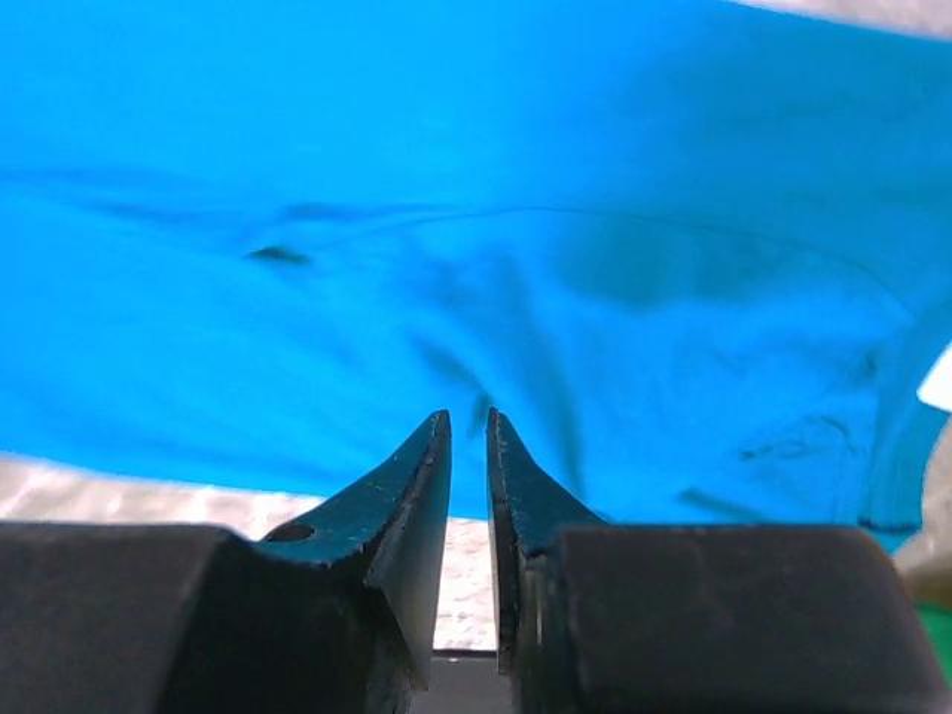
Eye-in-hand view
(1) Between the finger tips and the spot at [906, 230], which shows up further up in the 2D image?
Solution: The spot at [906, 230]
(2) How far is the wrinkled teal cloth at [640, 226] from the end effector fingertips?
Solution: Around 10cm
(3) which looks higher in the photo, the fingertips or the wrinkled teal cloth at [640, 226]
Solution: The wrinkled teal cloth at [640, 226]
